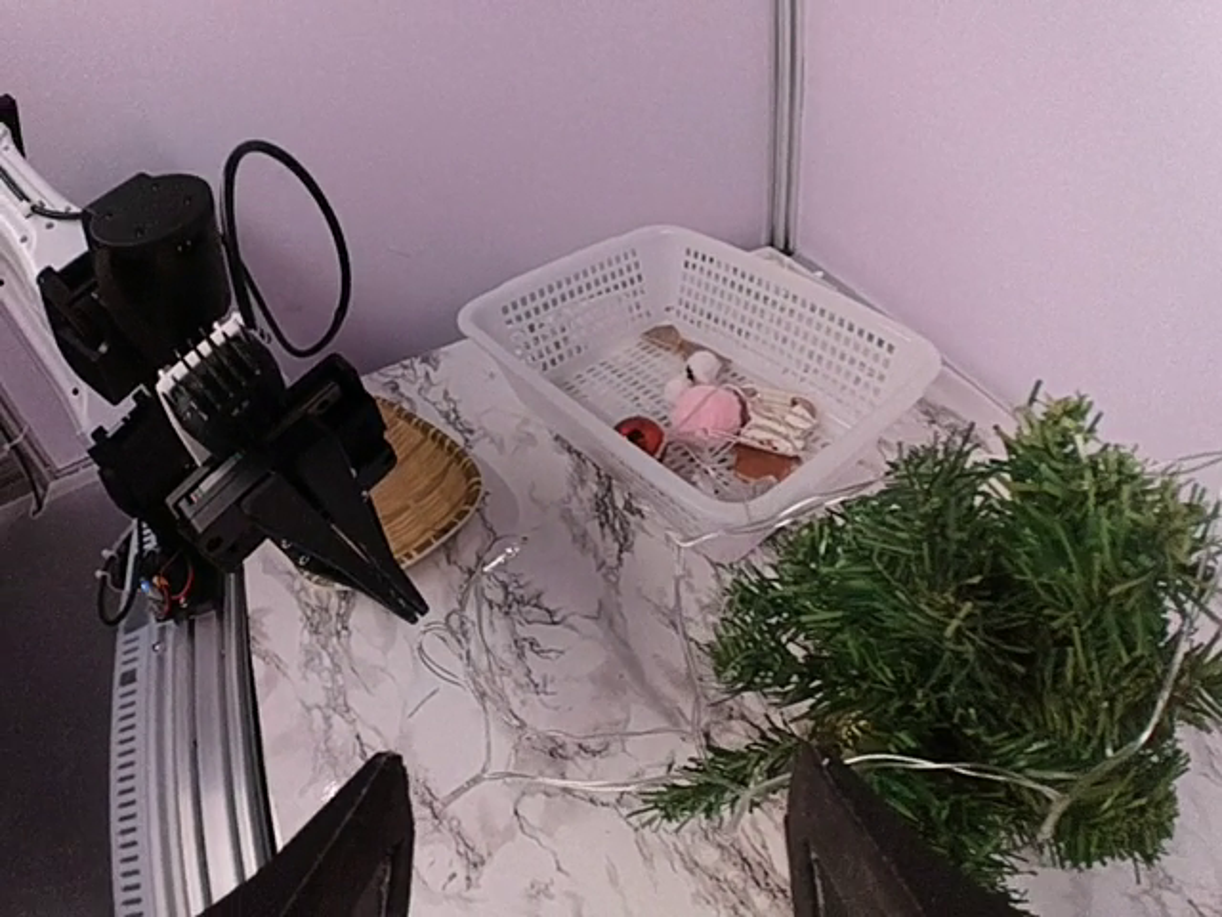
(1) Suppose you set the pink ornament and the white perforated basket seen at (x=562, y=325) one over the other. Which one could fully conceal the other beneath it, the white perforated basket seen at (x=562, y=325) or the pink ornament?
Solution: the white perforated basket
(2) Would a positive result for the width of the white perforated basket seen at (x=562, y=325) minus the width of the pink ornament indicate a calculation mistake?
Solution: no
